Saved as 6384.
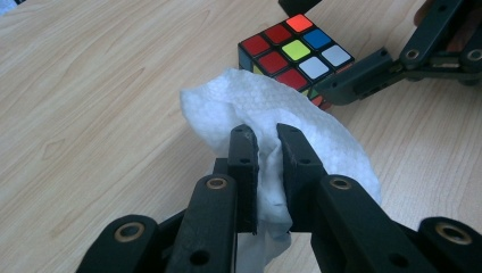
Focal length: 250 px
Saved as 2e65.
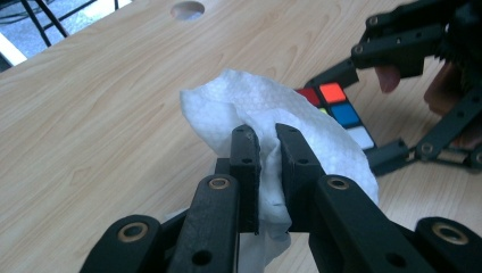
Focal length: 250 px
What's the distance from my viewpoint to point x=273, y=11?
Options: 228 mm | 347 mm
347 mm
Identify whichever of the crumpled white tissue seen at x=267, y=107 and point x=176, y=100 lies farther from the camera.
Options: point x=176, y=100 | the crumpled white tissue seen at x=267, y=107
point x=176, y=100
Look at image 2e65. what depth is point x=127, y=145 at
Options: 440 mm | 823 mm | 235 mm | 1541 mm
235 mm
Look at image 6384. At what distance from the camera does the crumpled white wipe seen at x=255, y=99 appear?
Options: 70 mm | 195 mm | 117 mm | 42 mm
117 mm
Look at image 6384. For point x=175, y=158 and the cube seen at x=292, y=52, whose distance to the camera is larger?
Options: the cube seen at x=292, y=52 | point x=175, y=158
point x=175, y=158
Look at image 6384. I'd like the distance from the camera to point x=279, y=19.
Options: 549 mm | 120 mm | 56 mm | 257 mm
257 mm
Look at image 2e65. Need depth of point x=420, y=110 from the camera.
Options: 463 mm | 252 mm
252 mm
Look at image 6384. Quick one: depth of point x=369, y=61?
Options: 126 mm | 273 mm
126 mm
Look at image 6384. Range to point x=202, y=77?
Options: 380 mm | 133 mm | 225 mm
225 mm
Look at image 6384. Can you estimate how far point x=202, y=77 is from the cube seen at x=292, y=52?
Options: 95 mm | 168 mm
95 mm
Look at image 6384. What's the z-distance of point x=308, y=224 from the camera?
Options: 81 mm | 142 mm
81 mm
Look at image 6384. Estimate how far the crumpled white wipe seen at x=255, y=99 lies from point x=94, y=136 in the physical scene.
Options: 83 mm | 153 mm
153 mm
